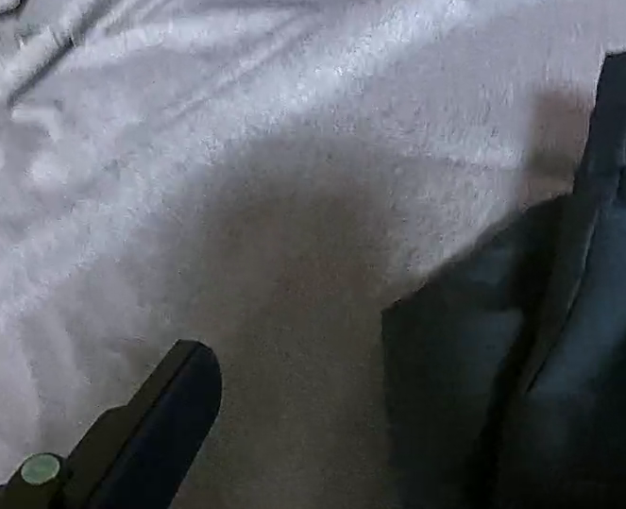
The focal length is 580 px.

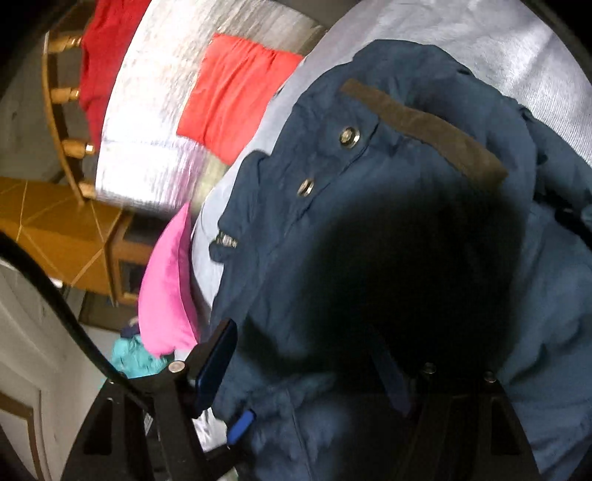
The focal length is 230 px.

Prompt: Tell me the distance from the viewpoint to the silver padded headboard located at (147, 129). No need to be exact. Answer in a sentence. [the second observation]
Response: Along the camera's viewing axis, the silver padded headboard located at (147, 129) is 59 cm out.

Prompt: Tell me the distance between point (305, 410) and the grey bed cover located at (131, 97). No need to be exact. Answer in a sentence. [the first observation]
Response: Measured point to point, point (305, 410) and the grey bed cover located at (131, 97) are 20 cm apart.

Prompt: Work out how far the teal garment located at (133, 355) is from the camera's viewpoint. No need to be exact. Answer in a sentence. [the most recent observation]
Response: Along the camera's viewing axis, the teal garment located at (133, 355) is 71 cm out.

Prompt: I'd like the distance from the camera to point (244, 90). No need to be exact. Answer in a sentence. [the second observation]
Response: The camera sees point (244, 90) at a depth of 47 cm.

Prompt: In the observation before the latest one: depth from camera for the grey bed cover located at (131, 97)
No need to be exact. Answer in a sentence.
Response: Looking through the camera, the grey bed cover located at (131, 97) is about 30 cm away.

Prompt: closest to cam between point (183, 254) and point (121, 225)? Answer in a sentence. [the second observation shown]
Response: The nearer to the camera, of point (183, 254) and point (121, 225), is point (183, 254).

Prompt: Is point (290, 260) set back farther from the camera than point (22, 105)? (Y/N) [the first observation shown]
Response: N

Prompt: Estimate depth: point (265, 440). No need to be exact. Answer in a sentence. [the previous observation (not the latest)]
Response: Measured from the camera, point (265, 440) is 19 cm away.

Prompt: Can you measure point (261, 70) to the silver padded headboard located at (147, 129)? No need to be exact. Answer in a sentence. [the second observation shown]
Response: From point (261, 70) to the silver padded headboard located at (147, 129) it is 48 cm.

